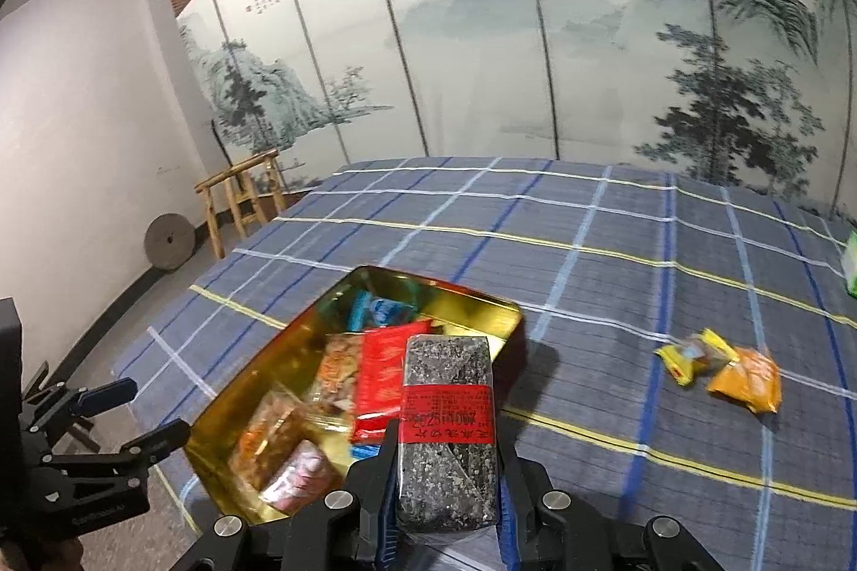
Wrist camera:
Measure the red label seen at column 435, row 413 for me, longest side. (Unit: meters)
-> 0.025 m
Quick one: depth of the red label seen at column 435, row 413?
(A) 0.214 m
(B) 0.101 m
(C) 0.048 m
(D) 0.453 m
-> B
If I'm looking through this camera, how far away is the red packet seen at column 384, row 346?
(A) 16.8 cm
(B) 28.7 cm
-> B
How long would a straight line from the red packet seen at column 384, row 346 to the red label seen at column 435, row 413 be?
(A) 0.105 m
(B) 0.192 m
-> B
